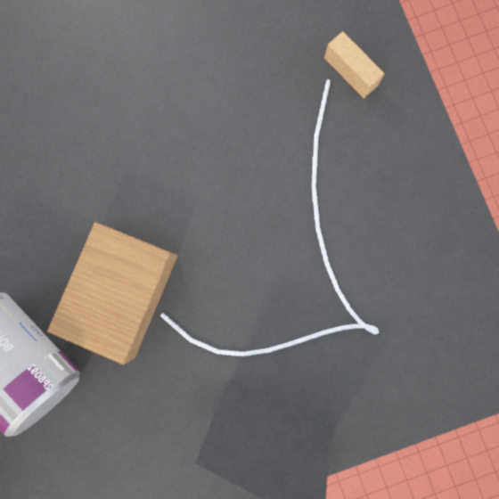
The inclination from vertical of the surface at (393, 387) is 90 deg.
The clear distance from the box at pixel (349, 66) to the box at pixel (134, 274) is 9.7in.
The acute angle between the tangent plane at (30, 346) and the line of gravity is 26 deg.
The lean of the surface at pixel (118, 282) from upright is 90 deg.
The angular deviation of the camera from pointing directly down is 5 deg.
